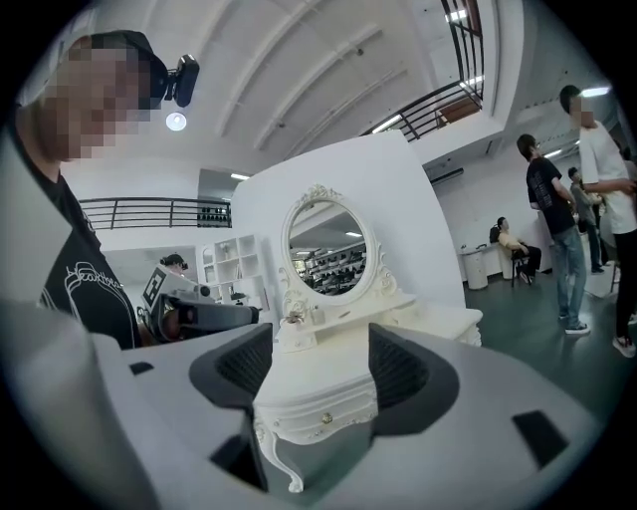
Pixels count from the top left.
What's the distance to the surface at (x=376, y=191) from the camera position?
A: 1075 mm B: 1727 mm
A
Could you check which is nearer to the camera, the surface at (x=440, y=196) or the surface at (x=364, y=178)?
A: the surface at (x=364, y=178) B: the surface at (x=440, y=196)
A
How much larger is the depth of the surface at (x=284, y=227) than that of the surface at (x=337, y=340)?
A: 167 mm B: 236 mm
A
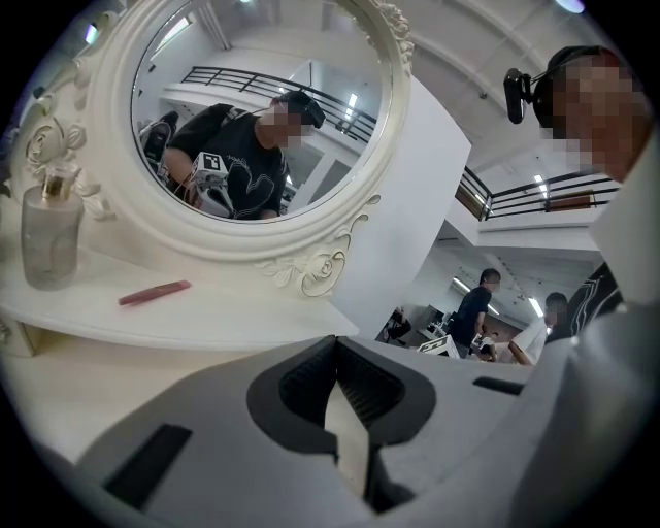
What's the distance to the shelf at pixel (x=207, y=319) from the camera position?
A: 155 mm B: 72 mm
A
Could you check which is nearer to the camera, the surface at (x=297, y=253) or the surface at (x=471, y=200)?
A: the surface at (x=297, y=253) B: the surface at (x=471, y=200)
A
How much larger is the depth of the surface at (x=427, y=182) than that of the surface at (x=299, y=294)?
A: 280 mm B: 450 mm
A
